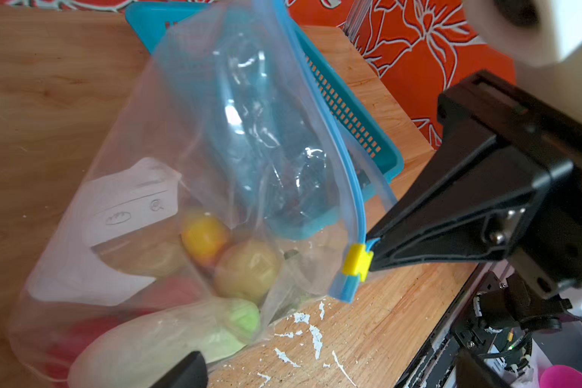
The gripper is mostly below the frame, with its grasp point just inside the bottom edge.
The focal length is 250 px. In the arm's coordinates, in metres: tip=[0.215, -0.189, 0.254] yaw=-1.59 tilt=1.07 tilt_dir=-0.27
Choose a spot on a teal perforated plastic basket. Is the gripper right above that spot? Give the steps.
Teal perforated plastic basket: at (150, 16)
Going straight down, the gripper lands at: (236, 379)
Offset right in the picture ~ -0.185 m
Offset up in the picture ~ 0.373 m
Picture right, in the arm's axes = (cos(yaw), sin(yaw)) = (cos(-1.59), sin(-1.59)) = (-0.019, -1.000)
Picture up, in the arm's axes = (-sin(yaw), cos(yaw)) = (1.000, -0.019)
Move = offset right * picture right + offset up * picture up = -0.185 * (-0.019, -1.000) + 0.373 * (1.000, -0.019) = (0.377, 0.178) m
Target = tip + move = (0.215, -0.189) + (0.377, 0.178) = (0.592, -0.011) m
Distance to move = sqrt(0.377**2 + 0.178**2) = 0.417 m
Lined up (within 0.02 m)? 0.417 >= 0.02, so no
